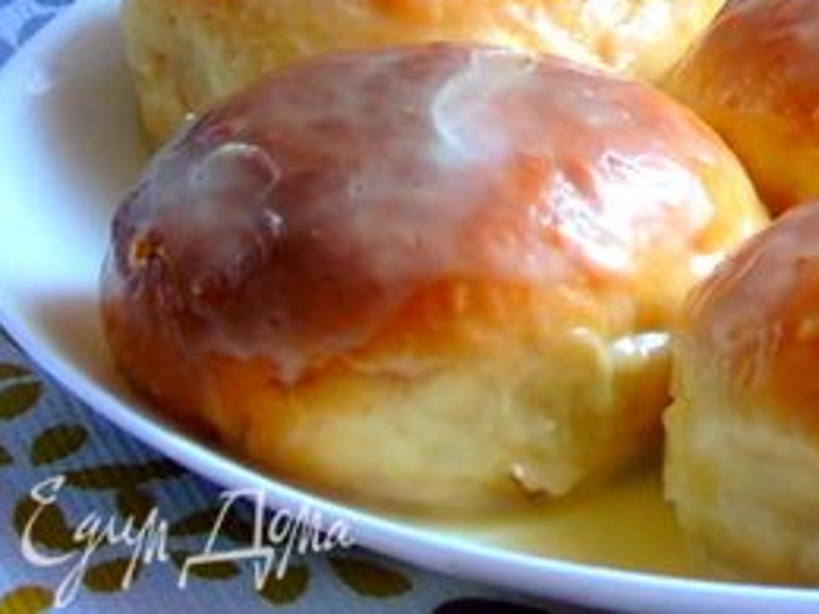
The golden baked bun at pixel (423, 272) length? (in metres) Digits only. Answer: 0.092
Depth to the golden baked bun at pixel (423, 272), please. (in metres) Digits only. Answer: 0.549
